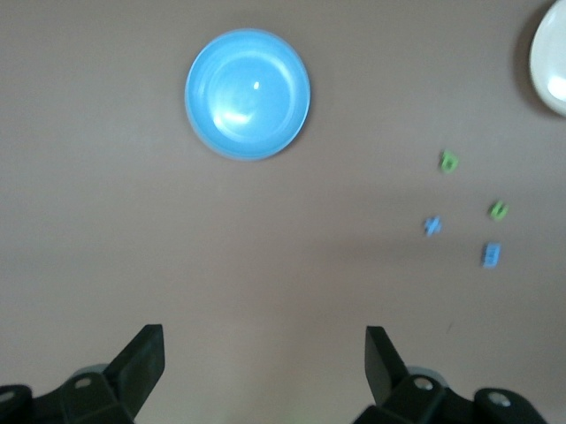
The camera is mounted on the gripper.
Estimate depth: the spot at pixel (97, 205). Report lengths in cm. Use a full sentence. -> The distance from the camera to the spot at pixel (97, 205) is 59.8 cm.
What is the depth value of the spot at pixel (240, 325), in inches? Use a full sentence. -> Looking through the camera, the spot at pixel (240, 325) is about 25.0 in away.
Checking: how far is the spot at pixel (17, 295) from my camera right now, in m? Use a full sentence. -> Measured from the camera, the spot at pixel (17, 295) is 0.623 m away.
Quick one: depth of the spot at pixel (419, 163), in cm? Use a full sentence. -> The camera is separated from the spot at pixel (419, 163) by 59.2 cm.
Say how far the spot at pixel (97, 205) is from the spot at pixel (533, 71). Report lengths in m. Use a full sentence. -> The distance from the spot at pixel (97, 205) to the spot at pixel (533, 71) is 0.764 m.
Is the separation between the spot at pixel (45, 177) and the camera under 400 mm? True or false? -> false
